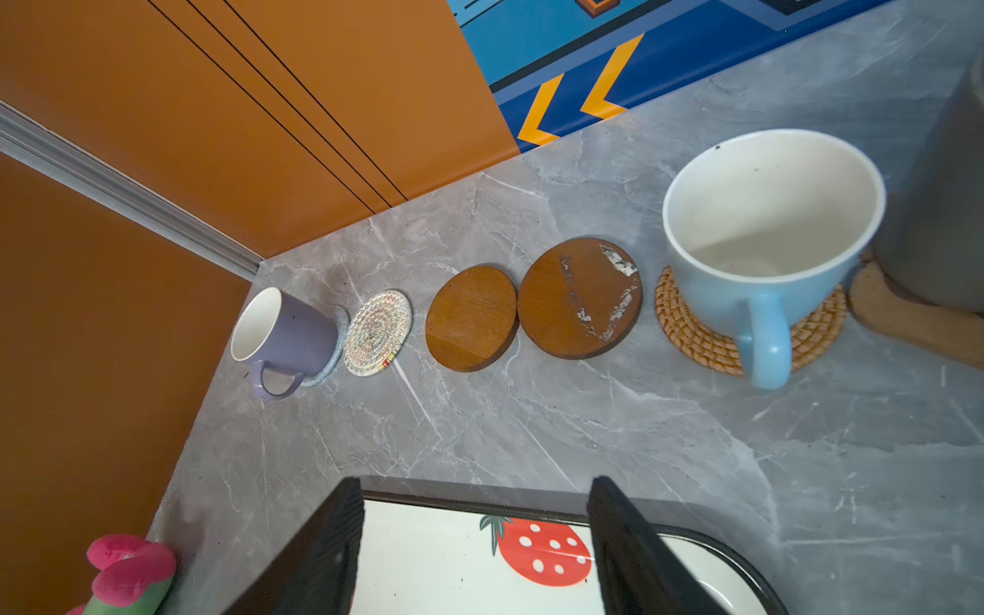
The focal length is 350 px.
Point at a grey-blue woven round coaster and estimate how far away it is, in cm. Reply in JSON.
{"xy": [336, 312], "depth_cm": 48.8}
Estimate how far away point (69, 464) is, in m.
0.463
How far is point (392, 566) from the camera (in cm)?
28.9
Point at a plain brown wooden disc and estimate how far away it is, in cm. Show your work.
Location: (579, 291)
Edge pixels: (531, 338), (630, 258)
Size in the image = sqrt((630 - 531)**2 + (338 - 258)**2) = 127 px
Real size ~ 10.7 cm
Depth = focal length * real size / size in the image = 350 * 10.7 / 127 = 29.5 cm
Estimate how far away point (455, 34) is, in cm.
36.3
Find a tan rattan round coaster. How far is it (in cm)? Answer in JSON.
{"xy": [712, 349], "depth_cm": 24.2}
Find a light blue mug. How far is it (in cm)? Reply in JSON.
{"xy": [774, 208], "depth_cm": 20.2}
